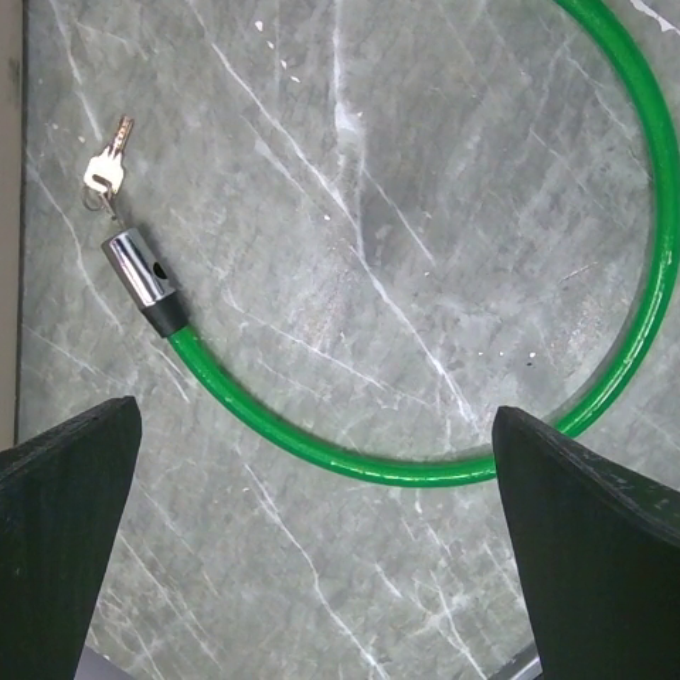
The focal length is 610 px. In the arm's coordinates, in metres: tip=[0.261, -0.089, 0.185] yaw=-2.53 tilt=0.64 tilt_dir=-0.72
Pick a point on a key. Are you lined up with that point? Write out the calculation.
Key: pixel (109, 159)
Where the gripper would land, going straight down: (390, 290)
Error right in the image ≈ -0.149 m
Error up in the image ≈ 0.064 m
Image right, in the arm's axes = (cos(yaw), sin(yaw)) = (cos(-2.53), sin(-2.53)) = (-0.819, -0.574)
Image up, in the arm's axes = (-sin(yaw), cos(yaw)) = (0.574, -0.819)
Move = error right × image right + error up × image up = -0.149 × (-0.819, -0.574) + 0.064 × (0.574, -0.819) = (0.159, 0.033) m
Goal = tip + move = (0.261, -0.089) + (0.159, 0.033) = (0.420, -0.056) m
Distance to move = √(0.159² + 0.033²) = 0.162 m
Lined up (within 0.02 m)? 0.162 ≥ 0.02, so no
